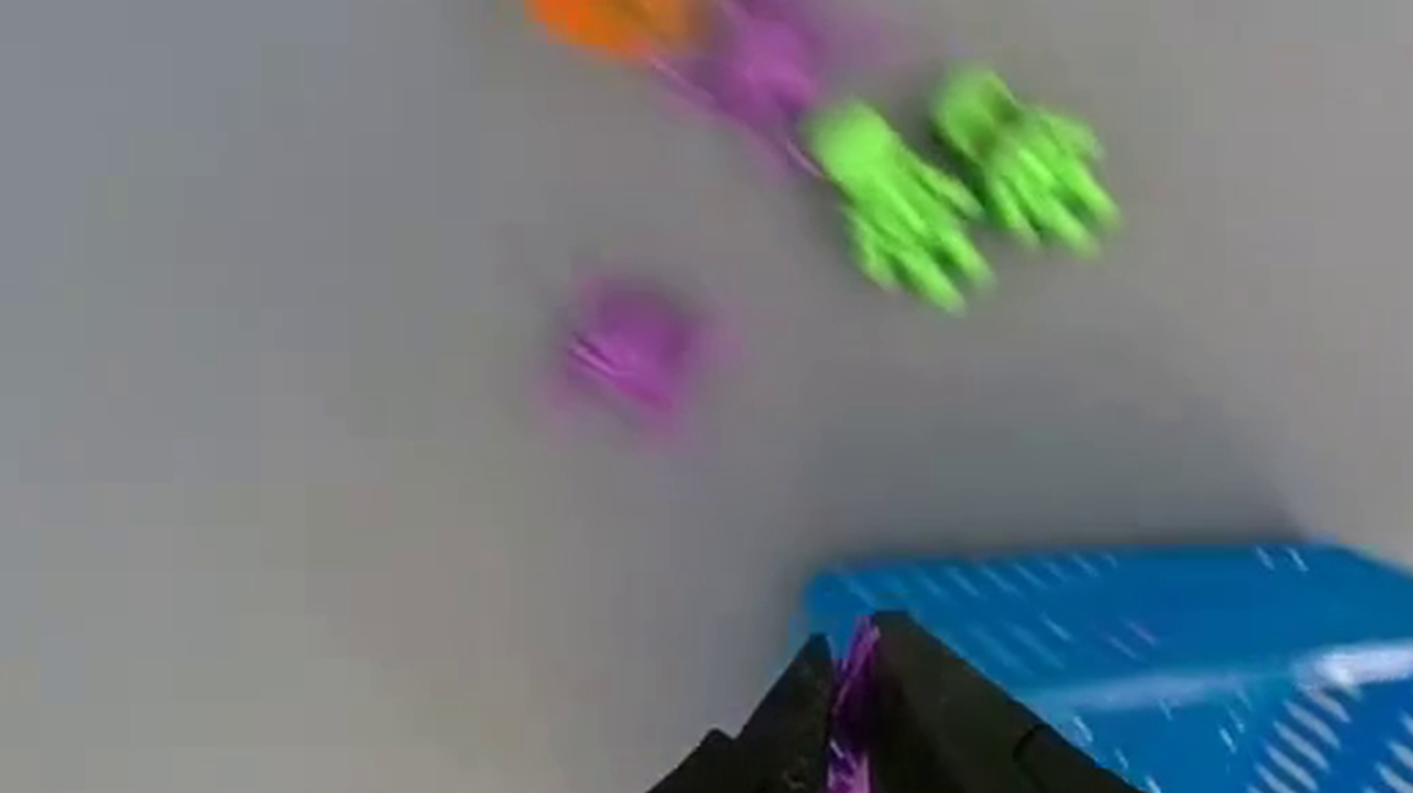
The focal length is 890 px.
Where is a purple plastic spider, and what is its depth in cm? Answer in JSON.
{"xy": [637, 330], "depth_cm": 14.5}
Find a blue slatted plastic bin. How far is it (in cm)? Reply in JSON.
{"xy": [1277, 648], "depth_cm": 14.3}
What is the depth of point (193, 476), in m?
0.140
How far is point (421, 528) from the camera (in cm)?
15.2
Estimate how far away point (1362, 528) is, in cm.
20.3
